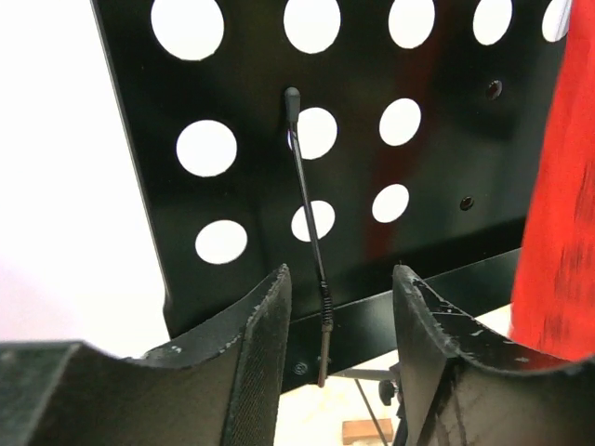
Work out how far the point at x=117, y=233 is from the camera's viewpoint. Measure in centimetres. 59.6 cm
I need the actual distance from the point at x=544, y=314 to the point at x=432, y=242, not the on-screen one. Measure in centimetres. 6.9 cm
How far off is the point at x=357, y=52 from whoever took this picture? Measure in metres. 0.154 m
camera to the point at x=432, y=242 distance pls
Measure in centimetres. 22.5 cm
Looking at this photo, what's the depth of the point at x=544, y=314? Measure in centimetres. 18.0 cm
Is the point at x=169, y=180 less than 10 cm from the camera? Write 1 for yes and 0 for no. 0
